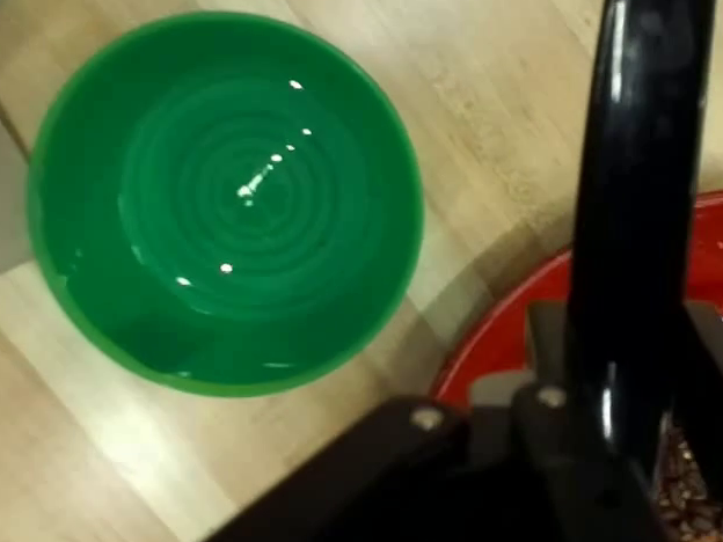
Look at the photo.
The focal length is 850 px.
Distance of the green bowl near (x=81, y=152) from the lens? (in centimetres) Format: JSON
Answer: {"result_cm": 27.0}
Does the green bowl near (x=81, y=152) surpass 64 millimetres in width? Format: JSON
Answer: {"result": true}
